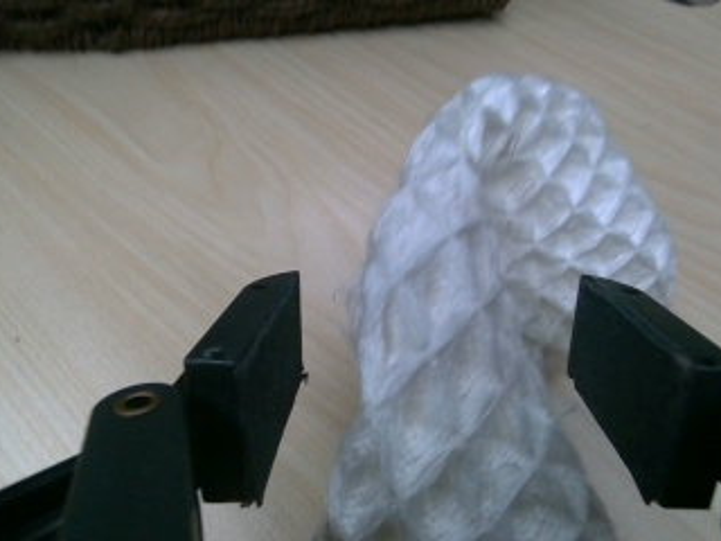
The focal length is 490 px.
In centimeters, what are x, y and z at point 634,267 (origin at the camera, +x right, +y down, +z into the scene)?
(5.9, -0.1, 10.2)

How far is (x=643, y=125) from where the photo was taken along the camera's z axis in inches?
8.26

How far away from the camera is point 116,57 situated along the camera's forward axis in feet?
0.743

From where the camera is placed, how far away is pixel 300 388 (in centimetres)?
14.8

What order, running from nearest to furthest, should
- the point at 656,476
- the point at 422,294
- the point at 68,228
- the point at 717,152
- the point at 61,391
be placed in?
the point at 656,476 → the point at 422,294 → the point at 61,391 → the point at 68,228 → the point at 717,152

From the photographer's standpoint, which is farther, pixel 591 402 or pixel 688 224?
pixel 688 224

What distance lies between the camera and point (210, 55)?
0.228 metres

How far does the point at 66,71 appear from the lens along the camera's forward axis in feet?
0.725

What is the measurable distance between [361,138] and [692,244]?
0.135m

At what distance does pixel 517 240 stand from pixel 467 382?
41 mm

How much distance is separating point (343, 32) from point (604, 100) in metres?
0.128

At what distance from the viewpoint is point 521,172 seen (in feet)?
0.389

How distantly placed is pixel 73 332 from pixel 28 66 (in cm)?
13.8

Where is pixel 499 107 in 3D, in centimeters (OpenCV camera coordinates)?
(3.6, -4.2, 12.4)

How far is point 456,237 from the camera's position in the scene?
96 millimetres

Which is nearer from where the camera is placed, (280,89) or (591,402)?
(591,402)

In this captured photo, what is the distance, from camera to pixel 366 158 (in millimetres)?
196
